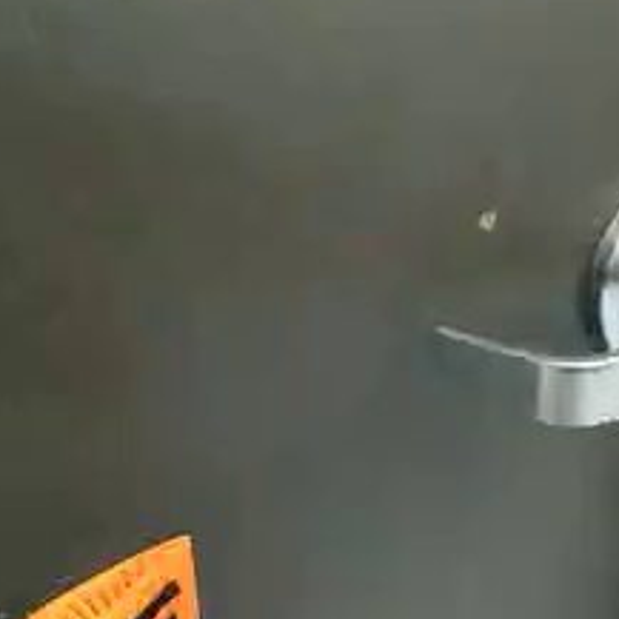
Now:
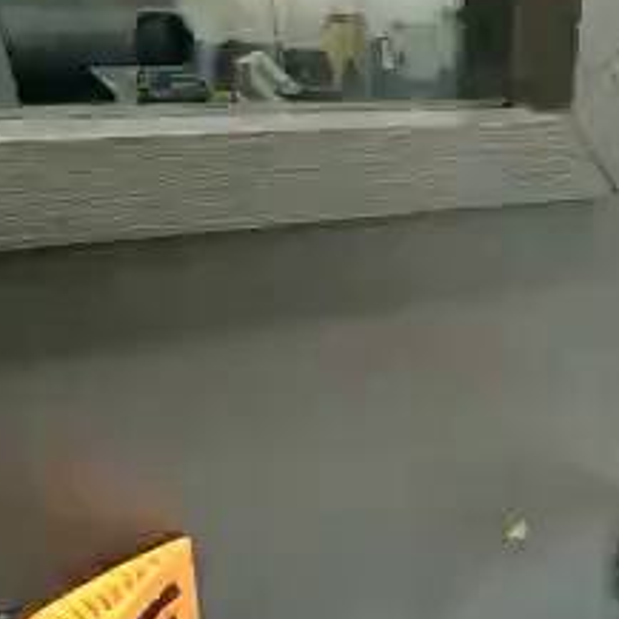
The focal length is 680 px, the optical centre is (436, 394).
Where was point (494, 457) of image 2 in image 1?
[458, 130]
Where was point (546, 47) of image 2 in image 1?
out of view
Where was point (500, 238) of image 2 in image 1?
out of view
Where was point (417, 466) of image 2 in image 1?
[381, 121]
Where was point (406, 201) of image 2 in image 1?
out of view
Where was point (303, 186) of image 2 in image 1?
out of view
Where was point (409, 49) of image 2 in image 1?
out of view
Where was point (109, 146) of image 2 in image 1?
out of view
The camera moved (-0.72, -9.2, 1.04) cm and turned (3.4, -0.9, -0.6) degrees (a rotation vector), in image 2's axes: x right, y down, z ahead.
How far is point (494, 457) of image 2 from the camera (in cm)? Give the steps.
Same point in image 1: (458, 130)
Lens distortion: small
Corrected for the turn = (458, 130) rotated by (-3.4, 0.9, 0.6) degrees = (471, 176)
Disparity in y = 176 - 457 = -281 px
Pixels from centre = 176 - 394 = -218 px
Depth = (focal length × move down - pixels from centre × move ahead) / disparity = (680 × (-9.2) - (-218) × 1.04) / (-281) = (-6256 - (-226.72)) / (-281) = -6029.28 / (-281) = 21.5 cm
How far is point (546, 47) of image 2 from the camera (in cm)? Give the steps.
Same point in image 1: out of view, so can't triangulate
Estimated depth ≈ 16.7 cm
